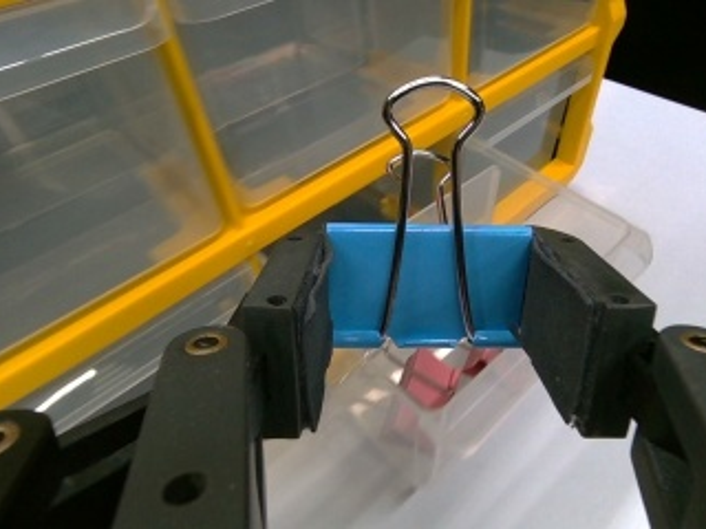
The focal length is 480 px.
If you measured straight from the surface at [345, 294] to the surface at [36, 36] with a ruler, what would you get? Answer in mm. Leave out the unit.
85

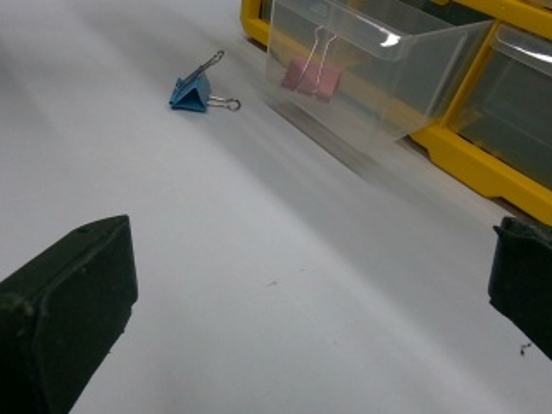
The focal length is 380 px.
If you measured straight from the surface at [166, 185] to the surface at [411, 144] with a ruler, what would you get? Answer in mm. Leave out the unit.
209

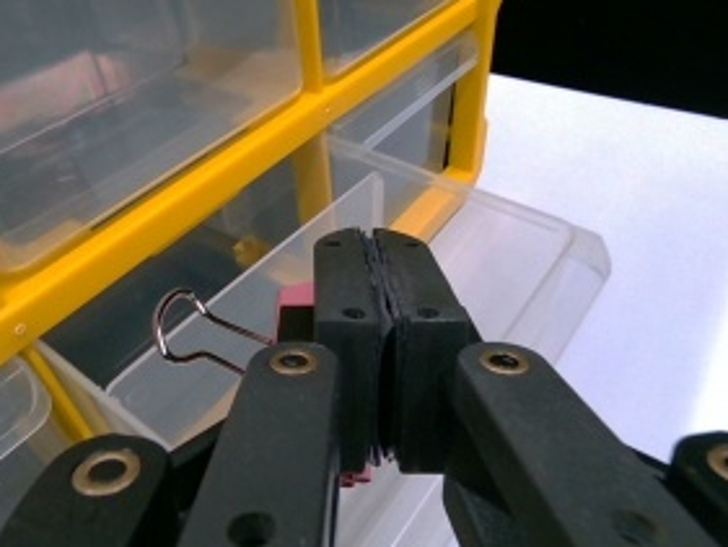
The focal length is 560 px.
If you measured straight from the surface at [1, 270] to the surface at [428, 359] with a ruler, what would you get? Answer in mm. Leave out the unit.
99

